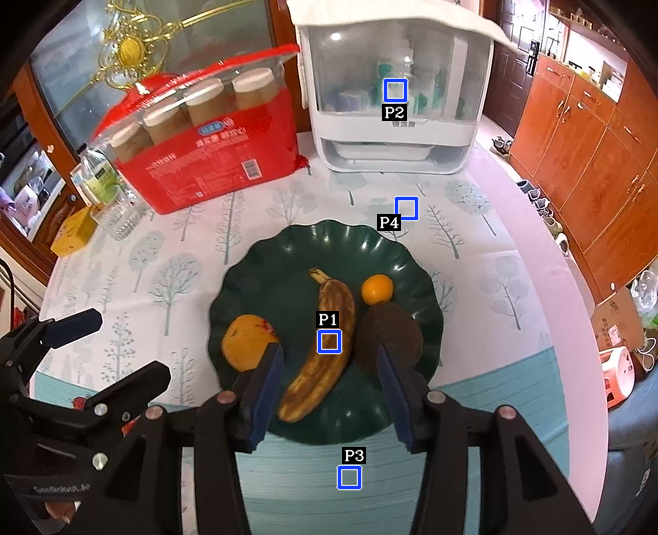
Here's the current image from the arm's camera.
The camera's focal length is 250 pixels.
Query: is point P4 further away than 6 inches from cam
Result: Yes.
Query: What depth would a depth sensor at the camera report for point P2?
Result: 10.0 inches.
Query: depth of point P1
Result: 8.4 inches.
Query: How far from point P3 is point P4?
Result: 13.3 inches.
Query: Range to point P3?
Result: 7.4 inches.
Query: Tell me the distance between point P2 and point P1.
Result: 12.6 inches.
